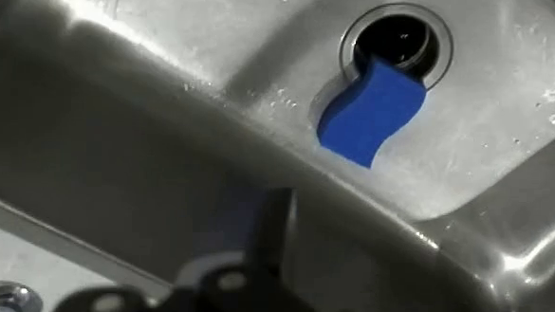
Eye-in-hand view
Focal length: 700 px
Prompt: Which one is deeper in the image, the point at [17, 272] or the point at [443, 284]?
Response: the point at [443, 284]

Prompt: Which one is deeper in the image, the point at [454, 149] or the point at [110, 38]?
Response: the point at [454, 149]

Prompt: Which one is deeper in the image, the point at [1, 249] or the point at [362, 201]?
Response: the point at [362, 201]

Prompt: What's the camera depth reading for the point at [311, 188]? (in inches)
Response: about 28.8 inches

